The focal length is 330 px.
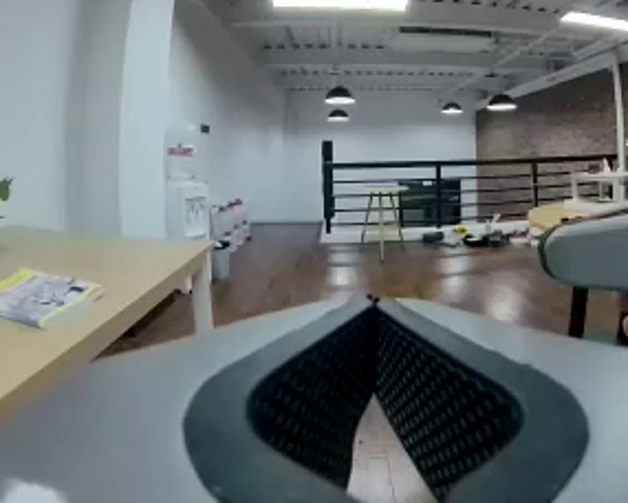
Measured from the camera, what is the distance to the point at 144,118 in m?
1.941

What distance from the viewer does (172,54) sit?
2538 millimetres

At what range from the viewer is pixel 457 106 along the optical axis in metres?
4.423

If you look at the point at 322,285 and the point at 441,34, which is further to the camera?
the point at 441,34

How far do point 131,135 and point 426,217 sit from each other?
3.729 meters

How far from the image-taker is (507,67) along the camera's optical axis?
4.045 metres

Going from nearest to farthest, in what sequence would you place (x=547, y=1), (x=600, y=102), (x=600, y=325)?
1. (x=600, y=325)
2. (x=547, y=1)
3. (x=600, y=102)

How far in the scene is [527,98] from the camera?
14.186ft

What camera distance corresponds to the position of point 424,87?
4.509 metres

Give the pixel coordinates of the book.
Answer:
(31, 296)

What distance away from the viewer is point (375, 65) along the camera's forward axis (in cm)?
436.8

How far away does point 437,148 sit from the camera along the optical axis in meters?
4.864

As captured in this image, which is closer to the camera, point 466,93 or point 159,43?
point 159,43

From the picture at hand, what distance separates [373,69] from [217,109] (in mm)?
2497

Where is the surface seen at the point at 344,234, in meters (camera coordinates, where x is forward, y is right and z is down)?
(4.166, 0.376, -0.196)

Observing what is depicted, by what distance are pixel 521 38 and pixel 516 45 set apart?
0.136 metres

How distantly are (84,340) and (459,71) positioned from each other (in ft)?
17.557

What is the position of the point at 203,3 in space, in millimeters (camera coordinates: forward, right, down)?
(2729, -1250, -2428)
